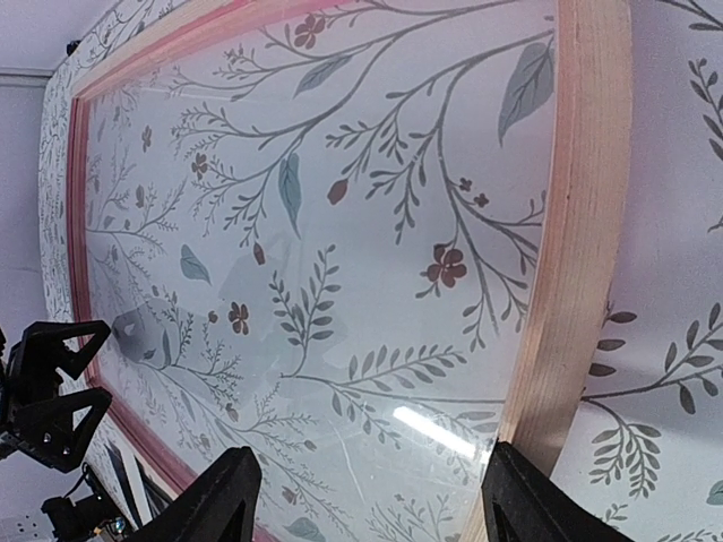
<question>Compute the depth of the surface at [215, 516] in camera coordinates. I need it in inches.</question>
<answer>Estimated at 2.7 in.</answer>
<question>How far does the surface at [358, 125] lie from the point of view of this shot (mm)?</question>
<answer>Around 127 mm.</answer>
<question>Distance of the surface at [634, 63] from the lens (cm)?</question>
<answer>Approximately 7.6 cm.</answer>
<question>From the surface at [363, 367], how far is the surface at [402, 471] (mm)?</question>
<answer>About 46 mm.</answer>
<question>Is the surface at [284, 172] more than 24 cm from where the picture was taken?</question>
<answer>no</answer>
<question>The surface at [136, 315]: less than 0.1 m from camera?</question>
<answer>no</answer>
